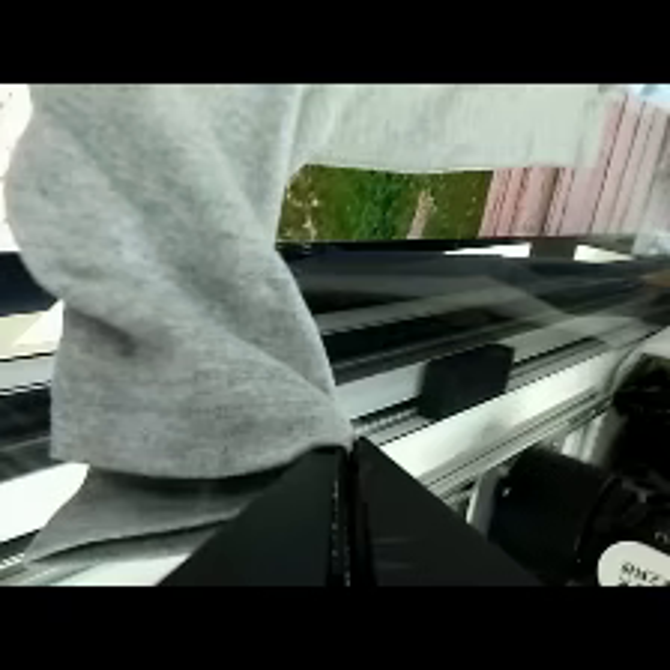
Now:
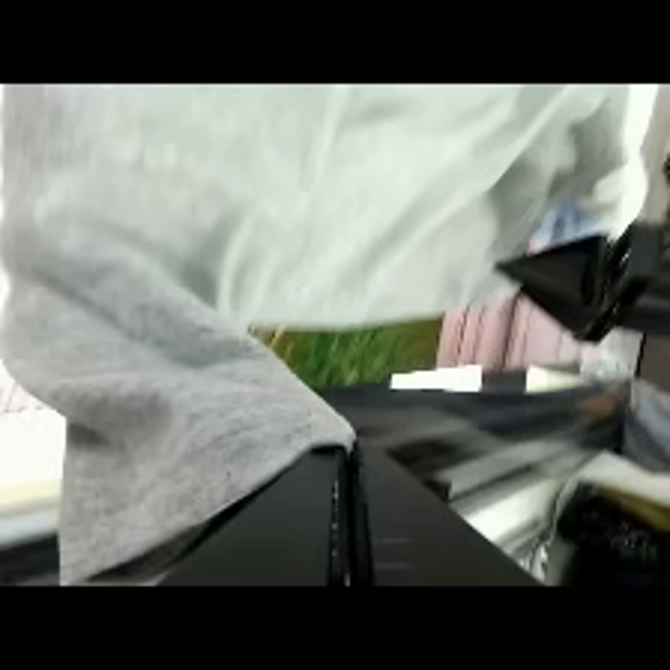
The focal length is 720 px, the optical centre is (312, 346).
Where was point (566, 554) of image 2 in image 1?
[618, 427]
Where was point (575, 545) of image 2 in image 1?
[627, 419]
